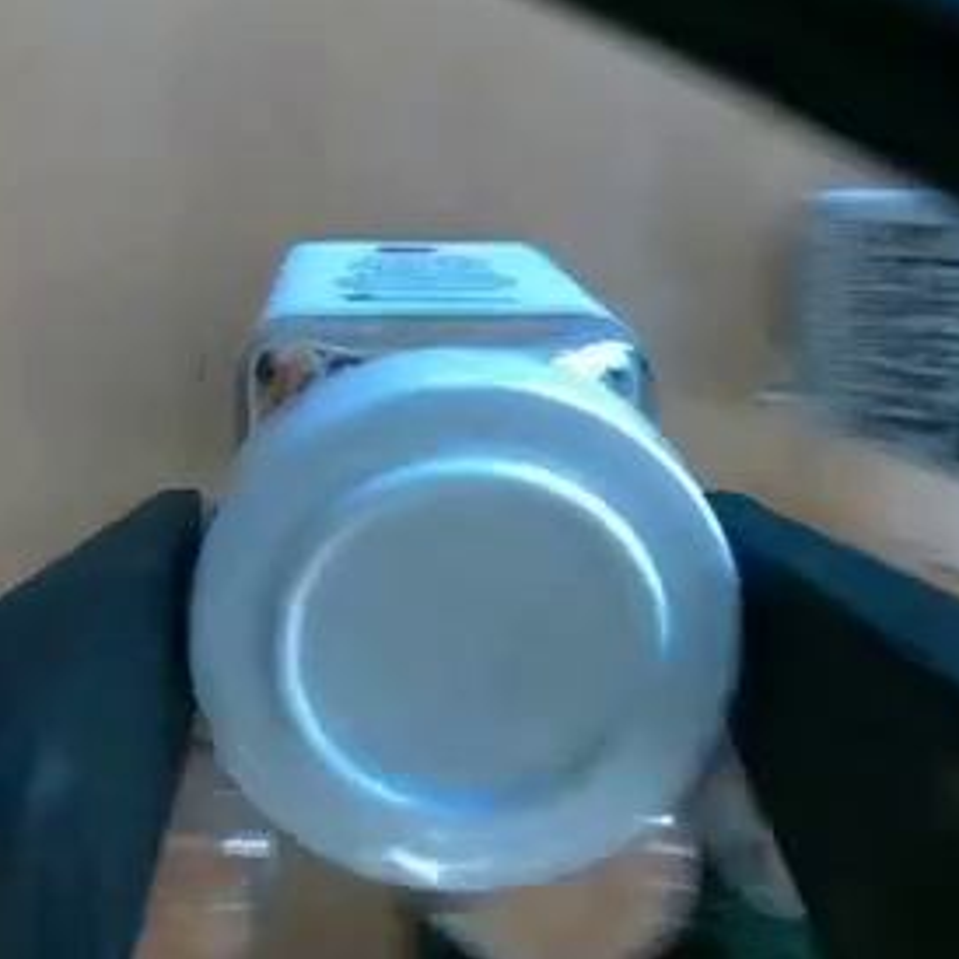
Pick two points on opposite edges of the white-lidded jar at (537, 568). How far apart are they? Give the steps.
Physical size: about 4.1 cm
Opposite edges: (201, 568), (733, 568)
Apparent size = 733 - 201 = 532 px
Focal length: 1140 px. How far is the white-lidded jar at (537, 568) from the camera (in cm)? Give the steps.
Depth = focal length * physical size / apparent size = 1140 * 4.1 / 532 = 8.8 cm
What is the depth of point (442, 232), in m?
0.20
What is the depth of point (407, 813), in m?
0.09
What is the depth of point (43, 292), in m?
0.19
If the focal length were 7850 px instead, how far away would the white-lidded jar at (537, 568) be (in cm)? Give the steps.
Depth = focal length * physical size / apparent size = 7850 * 4.1 / 532 = 60.5 cm
